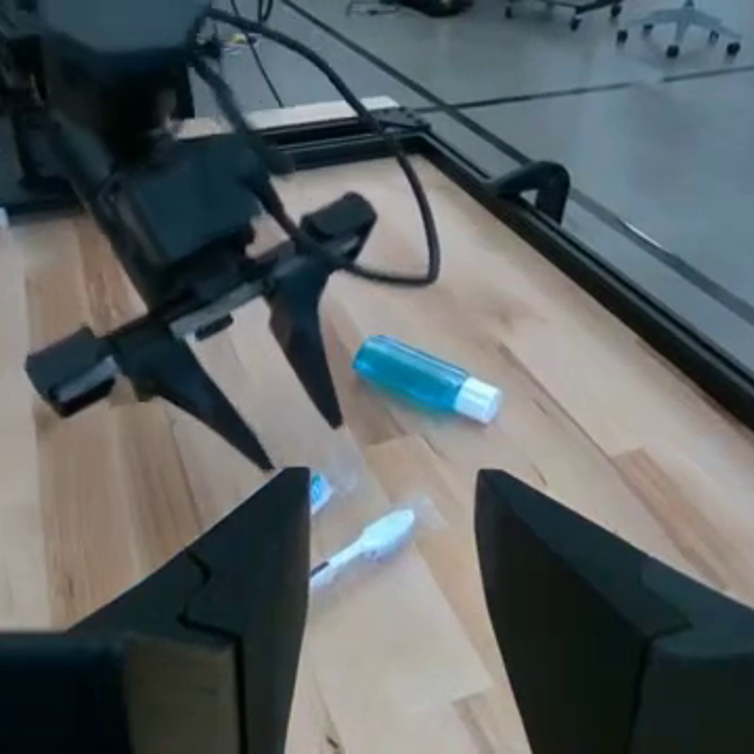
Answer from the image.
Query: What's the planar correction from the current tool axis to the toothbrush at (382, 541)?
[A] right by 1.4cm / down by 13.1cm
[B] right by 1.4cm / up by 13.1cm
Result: A
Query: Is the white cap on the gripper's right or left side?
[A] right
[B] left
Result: A
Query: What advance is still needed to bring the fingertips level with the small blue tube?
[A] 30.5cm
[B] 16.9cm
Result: A
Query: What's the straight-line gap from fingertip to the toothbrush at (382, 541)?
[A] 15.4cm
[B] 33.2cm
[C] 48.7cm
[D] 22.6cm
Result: D
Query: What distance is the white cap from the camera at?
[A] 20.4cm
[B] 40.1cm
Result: B
